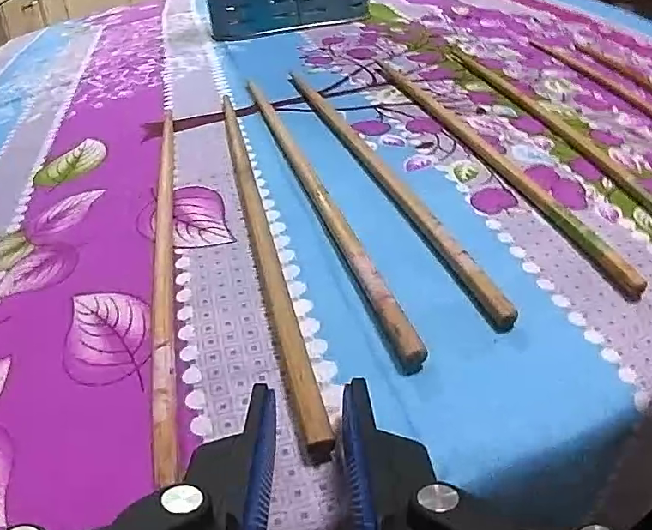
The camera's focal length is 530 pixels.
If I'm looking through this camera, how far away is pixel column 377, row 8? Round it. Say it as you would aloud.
forty-eight centimetres
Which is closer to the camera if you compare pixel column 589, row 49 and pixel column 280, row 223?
pixel column 280, row 223
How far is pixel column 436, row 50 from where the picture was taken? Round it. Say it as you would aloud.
thirty-six centimetres
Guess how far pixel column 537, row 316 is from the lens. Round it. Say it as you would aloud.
fifteen centimetres
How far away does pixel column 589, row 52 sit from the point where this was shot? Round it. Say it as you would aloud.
thirty-five centimetres
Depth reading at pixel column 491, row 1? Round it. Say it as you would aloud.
fifty-one centimetres
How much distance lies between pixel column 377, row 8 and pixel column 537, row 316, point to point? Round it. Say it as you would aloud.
forty-three centimetres
